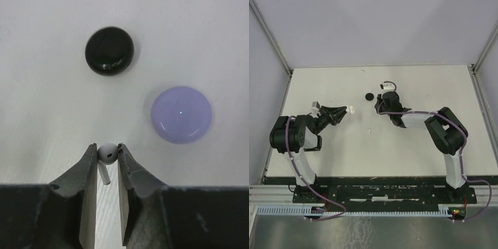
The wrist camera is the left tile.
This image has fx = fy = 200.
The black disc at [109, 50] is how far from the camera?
19.2 centimetres
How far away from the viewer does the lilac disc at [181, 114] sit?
16.5 centimetres
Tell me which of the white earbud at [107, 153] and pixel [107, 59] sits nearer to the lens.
the white earbud at [107, 153]
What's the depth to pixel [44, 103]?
21.5 centimetres
